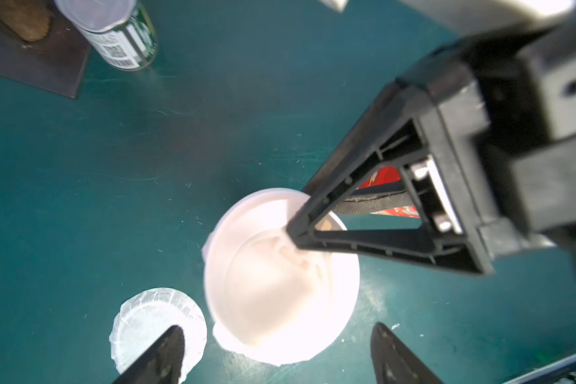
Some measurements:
- I'm the arm. In my wrist camera, how far is the tin can at (117, 30) above or below where I'm pointing?
- Offset is 0.130 metres up.
- How far must I translate sideways so my jaws align with the tin can at (117, 30)?
- 0.161 metres left, roughly.
- How much further along its pointing direction must the tool tip go to reach the level of the tin can at (117, 30)?
- Roughly 0.212 metres.
